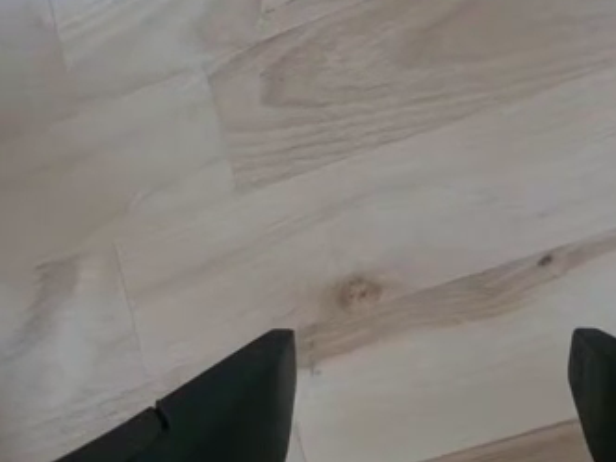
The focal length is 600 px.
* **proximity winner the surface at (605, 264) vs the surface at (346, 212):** surface at (605, 264)
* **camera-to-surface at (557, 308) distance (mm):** 166
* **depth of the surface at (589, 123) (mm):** 170
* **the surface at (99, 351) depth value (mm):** 207
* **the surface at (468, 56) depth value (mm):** 184
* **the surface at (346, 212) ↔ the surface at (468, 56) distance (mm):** 62
